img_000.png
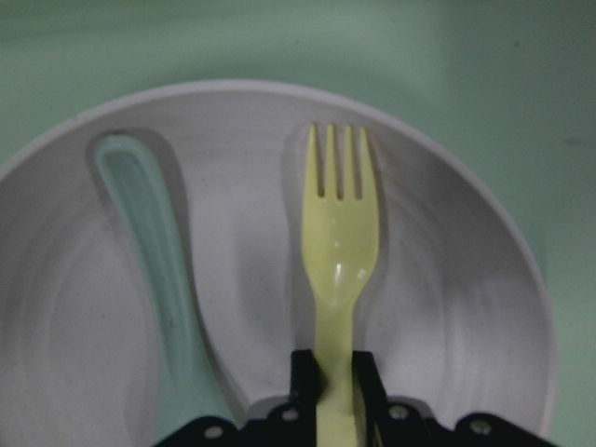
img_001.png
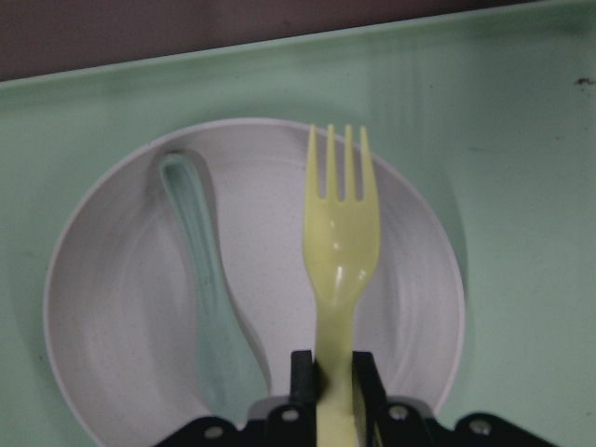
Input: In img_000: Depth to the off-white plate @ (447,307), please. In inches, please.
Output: 6.1
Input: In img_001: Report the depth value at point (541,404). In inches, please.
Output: 9.5
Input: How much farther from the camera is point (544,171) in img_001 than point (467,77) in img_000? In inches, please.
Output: 3.0
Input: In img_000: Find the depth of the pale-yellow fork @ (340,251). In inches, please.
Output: 5.5
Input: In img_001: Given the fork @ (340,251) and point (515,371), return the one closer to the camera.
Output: fork @ (340,251)
